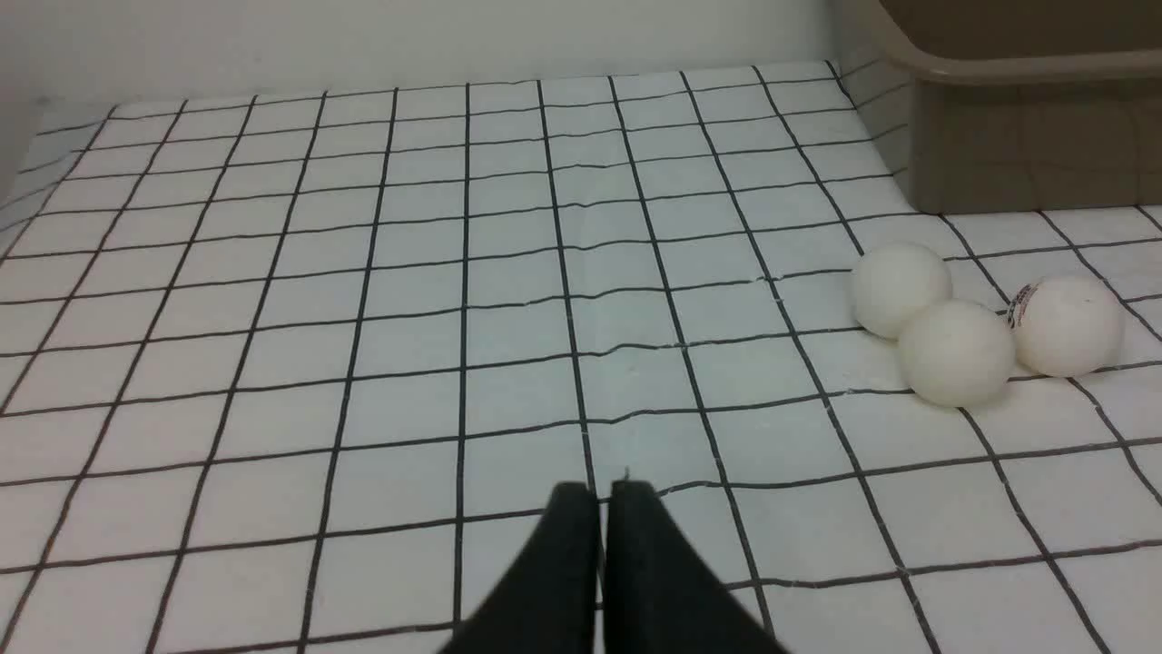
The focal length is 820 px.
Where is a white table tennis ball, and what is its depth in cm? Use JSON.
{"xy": [1067, 316], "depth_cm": 29.4}
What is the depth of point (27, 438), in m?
0.32
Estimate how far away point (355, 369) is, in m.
0.34
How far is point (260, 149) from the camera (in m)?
0.48
